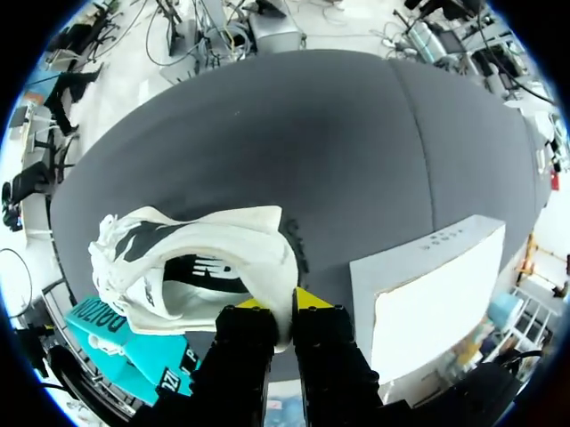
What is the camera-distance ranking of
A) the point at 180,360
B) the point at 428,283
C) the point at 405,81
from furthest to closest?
the point at 180,360 > the point at 405,81 > the point at 428,283

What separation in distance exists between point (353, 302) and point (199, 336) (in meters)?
0.332

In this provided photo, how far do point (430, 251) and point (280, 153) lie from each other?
0.950ft

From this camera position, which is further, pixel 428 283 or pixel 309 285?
pixel 309 285

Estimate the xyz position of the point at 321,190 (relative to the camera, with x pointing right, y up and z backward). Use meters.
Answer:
(0.053, 0.041, -0.276)

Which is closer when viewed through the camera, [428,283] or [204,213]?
[428,283]

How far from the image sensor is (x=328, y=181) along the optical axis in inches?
10.79

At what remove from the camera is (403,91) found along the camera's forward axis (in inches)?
9.72

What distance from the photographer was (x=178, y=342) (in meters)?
0.297

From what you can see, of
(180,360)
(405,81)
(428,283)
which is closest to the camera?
(428,283)

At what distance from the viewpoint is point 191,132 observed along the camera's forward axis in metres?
0.258

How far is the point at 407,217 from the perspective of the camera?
284 millimetres

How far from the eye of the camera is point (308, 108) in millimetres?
256

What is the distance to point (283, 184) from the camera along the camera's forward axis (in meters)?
0.274

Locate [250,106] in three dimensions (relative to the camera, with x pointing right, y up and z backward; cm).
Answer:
(-5.5, 17.6, -25.4)

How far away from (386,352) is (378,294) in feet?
0.477

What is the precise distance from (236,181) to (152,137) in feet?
0.628

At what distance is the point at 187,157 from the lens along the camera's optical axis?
26.4cm

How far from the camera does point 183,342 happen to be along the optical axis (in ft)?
1.019

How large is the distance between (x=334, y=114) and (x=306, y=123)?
0.049m

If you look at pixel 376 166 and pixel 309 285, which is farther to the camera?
pixel 309 285

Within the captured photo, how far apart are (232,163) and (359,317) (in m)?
0.338

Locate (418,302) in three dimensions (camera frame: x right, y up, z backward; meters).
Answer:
(0.192, -0.123, -0.202)
